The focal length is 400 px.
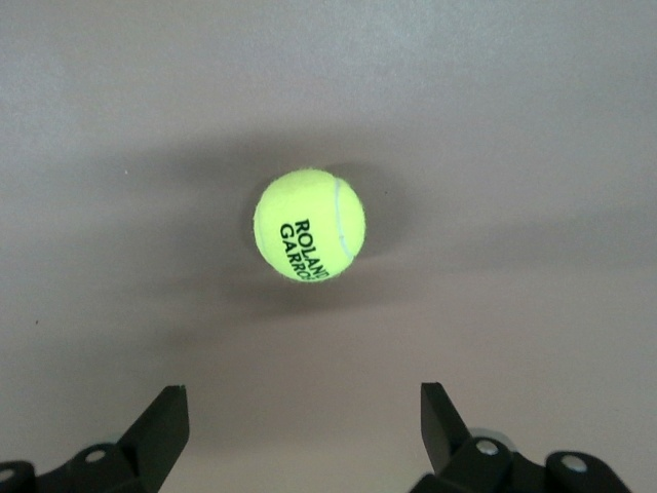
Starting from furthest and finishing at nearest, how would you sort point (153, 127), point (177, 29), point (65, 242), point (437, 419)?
point (65, 242)
point (153, 127)
point (177, 29)
point (437, 419)

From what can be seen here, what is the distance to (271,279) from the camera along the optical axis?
297mm

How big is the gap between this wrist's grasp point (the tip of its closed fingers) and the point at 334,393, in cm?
18.4

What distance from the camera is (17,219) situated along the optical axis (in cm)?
28.0

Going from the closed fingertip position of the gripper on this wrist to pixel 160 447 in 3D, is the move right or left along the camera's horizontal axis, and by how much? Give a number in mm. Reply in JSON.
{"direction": "left", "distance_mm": 43}

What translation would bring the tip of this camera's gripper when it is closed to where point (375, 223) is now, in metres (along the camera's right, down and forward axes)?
(0.042, -0.077, 0.116)

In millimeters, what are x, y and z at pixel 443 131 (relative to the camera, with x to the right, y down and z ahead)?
(73, -75, 256)

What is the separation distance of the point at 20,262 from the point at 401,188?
0.934ft

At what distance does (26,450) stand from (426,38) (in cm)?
47.6

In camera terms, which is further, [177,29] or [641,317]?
[641,317]

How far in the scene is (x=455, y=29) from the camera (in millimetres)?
234

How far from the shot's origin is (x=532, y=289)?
298 millimetres

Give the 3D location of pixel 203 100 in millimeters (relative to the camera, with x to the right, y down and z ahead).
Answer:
(-80, -94, 250)

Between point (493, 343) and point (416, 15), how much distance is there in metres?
0.243

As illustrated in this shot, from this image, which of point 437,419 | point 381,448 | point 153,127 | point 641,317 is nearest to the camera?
point 437,419

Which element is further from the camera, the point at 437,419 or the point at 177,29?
the point at 177,29

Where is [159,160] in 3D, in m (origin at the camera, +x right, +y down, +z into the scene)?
(-0.115, -0.058, 0.264)

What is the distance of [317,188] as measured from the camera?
230mm

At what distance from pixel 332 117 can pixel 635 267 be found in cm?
24.8

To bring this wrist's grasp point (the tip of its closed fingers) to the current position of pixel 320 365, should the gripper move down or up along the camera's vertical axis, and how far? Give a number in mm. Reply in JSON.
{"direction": "down", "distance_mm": 36}

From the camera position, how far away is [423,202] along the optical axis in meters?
0.274

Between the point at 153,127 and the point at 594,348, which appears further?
the point at 594,348

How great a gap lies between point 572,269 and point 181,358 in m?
0.312

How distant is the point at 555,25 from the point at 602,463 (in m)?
0.240

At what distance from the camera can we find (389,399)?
1.108 ft

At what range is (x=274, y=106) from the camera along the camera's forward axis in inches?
9.90

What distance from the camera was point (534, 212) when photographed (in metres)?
0.276
